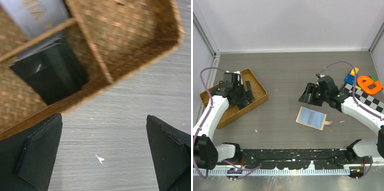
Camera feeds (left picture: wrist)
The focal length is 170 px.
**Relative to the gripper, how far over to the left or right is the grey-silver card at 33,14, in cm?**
left by 7.5 cm

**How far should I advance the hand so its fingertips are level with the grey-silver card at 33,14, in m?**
~0.104 m

